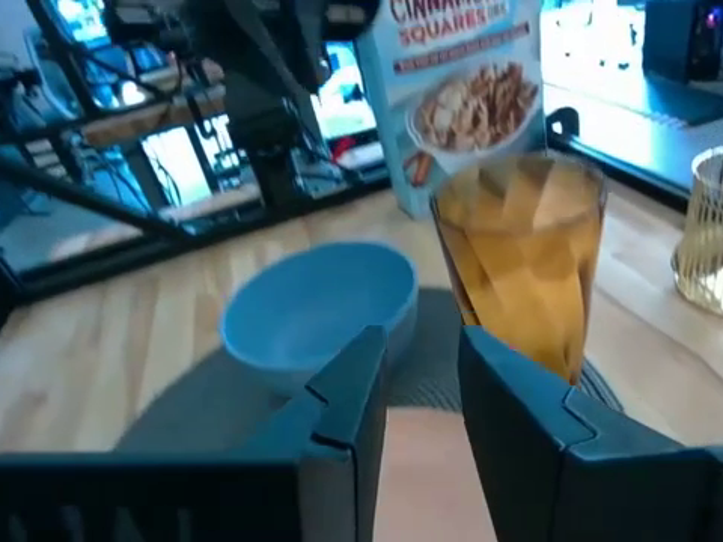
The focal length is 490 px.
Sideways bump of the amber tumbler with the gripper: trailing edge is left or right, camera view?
left
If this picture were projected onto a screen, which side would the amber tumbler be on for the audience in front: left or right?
right
